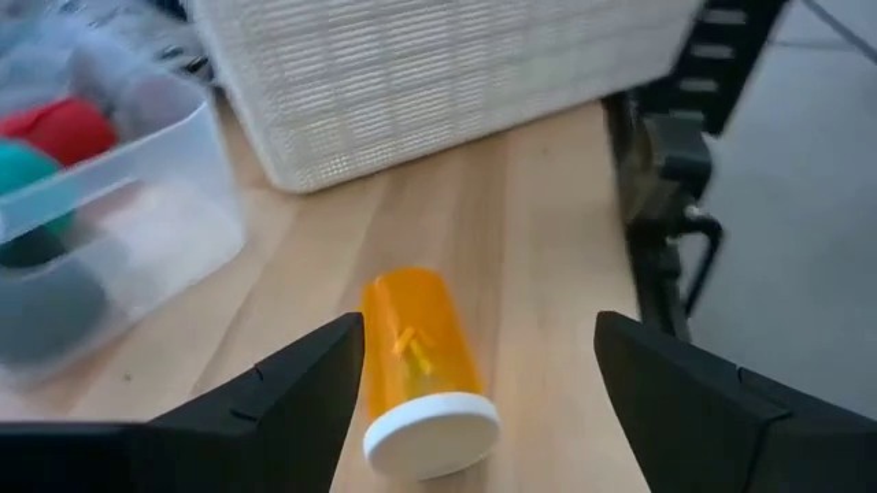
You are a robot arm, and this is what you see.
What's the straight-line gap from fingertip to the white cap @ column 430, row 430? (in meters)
about 0.045 m
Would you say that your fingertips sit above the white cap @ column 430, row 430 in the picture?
yes
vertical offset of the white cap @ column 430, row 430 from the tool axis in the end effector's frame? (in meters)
0.042 m down
